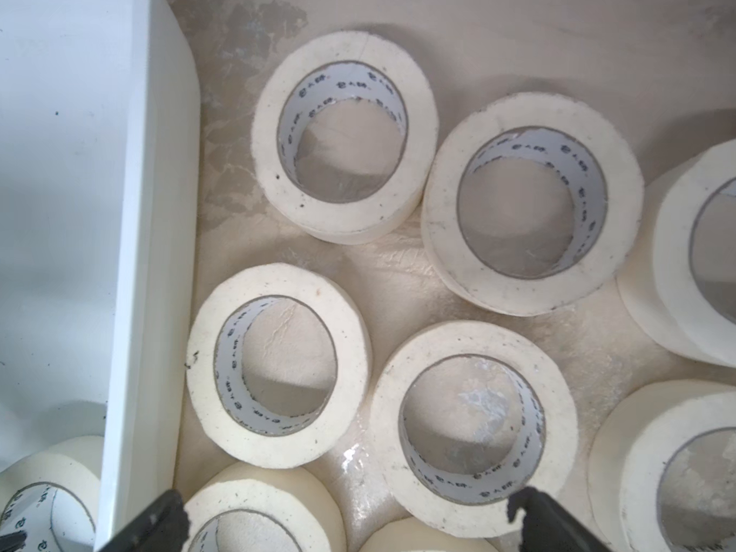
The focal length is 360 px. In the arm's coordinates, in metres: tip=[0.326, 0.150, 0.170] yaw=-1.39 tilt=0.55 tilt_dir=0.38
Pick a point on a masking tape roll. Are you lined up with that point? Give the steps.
Masking tape roll: at (350, 65)
Going straight down, the gripper lands at: (380, 416)
Gap right in the picture ≈ -0.018 m
Gap up in the picture ≈ 0.198 m
Picture right, in the arm's axes = (cos(yaw), sin(yaw)) = (cos(-1.39), sin(-1.39)) = (0.180, -0.984)
Picture up, in the arm's axes = (-sin(yaw), cos(yaw)) = (0.984, 0.180)
Move = gap right · picture right + gap up · picture up = -0.018 · (0.180, -0.984) + 0.198 · (0.984, 0.180) = (0.192, 0.053) m
New position = tip + move = (0.326, 0.150) + (0.192, 0.053) = (0.518, 0.203) m
Length of the move = √(0.192² + 0.053²) = 0.199 m
Lined up (within 0.02 m)? 0.199 ≥ 0.02, so no
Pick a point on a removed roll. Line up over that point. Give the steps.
Removed roll: at (275, 441)
Going straight down, the gripper lands at: (380, 416)
Gap right in the picture ≈ -0.065 m
Gap up in the picture ≈ -0.016 m
Picture right, in the arm's axes = (cos(yaw), sin(yaw)) = (cos(-1.39), sin(-1.39)) = (0.180, -0.984)
Picture up, in the arm's axes = (-sin(yaw), cos(yaw)) = (0.984, 0.180)
Move = gap right · picture right + gap up · picture up = -0.065 · (0.180, -0.984) + (-0.016) · (0.984, 0.180) = (-0.027, 0.061) m
New position = tip + move = (0.326, 0.150) + (-0.027, 0.061) = (0.299, 0.211) m
Length of the move = √((-0.027)² + 0.061²) = 0.067 m
Lined up before the move (within 0.02 m)? 0.067 ≥ 0.02, so no
